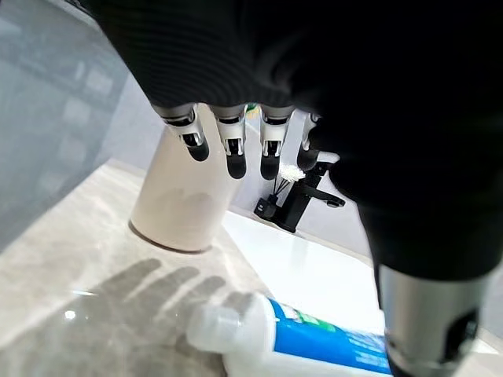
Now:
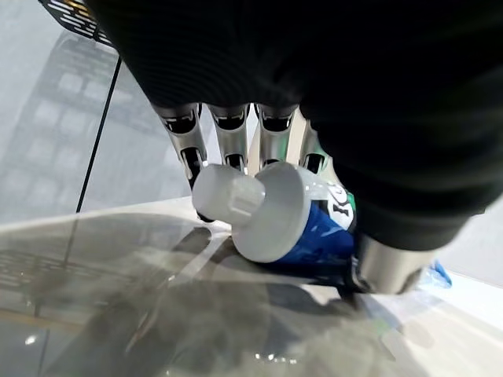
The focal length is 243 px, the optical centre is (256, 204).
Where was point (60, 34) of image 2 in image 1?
out of view
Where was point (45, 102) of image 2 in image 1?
out of view
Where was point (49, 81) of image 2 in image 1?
out of view
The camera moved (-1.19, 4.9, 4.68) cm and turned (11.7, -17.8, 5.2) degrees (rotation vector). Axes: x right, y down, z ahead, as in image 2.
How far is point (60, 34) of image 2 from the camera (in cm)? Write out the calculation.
Match in image 1: out of view, so can't triangulate
Estimated depth: about 42.6 cm
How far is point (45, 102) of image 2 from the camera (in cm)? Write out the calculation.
Match in image 1: out of view, so can't triangulate
Estimated depth: about 42.9 cm
